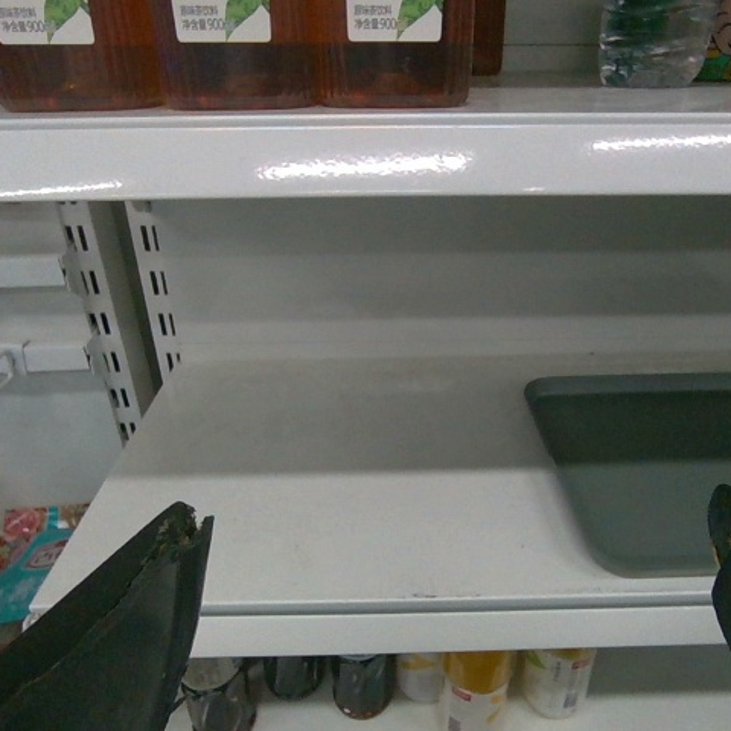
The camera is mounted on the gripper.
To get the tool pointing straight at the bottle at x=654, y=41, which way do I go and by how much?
Needs 6.0 inches to the right and 2.1 inches up to point at the bottle at x=654, y=41.
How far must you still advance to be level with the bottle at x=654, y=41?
The bottle at x=654, y=41 is 14.2 inches ahead.
